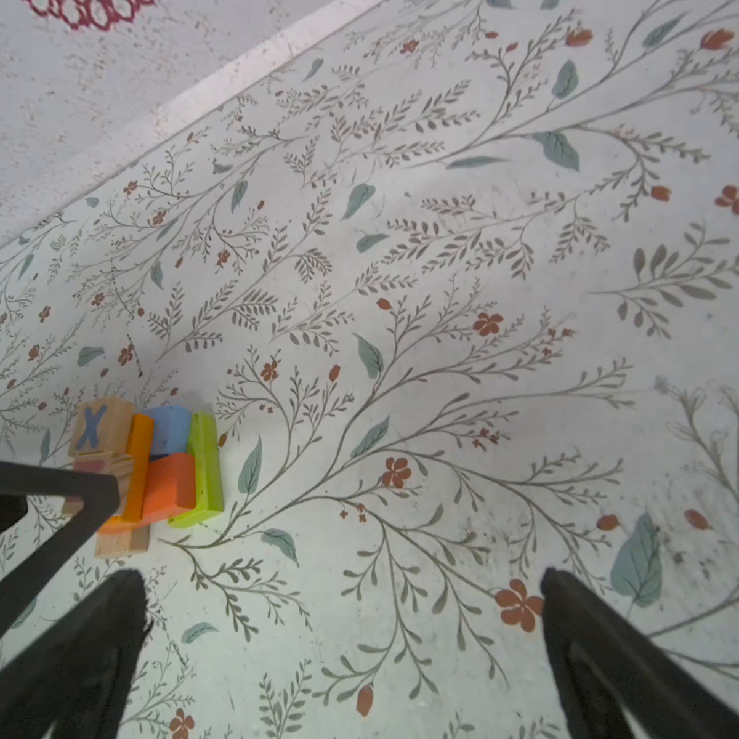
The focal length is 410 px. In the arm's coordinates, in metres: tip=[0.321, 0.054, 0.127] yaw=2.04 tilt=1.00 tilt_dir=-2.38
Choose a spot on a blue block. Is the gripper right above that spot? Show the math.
Blue block: pixel (173, 419)
Spot straight below the gripper: (444, 587)
Offset right in the image ~ -0.148 m
Offset up in the image ~ 0.086 m
Image right, in the arm's axes = (cos(yaw), sin(yaw)) = (cos(2.04), sin(2.04)) = (-0.452, 0.892)
Image up, in the arm's axes = (-sin(yaw), cos(yaw)) = (-0.892, -0.452)
Move = offset right * image right + offset up * image up = -0.148 * (-0.452, 0.892) + 0.086 * (-0.892, -0.452) = (-0.010, -0.171) m
Target = tip + move = (0.321, 0.054) + (-0.010, -0.171) = (0.311, -0.117) m
Length of the move = sqrt((-0.010)**2 + (-0.171)**2) = 0.171 m
Lined up (within 0.02 m)? 0.171 >= 0.02, so no
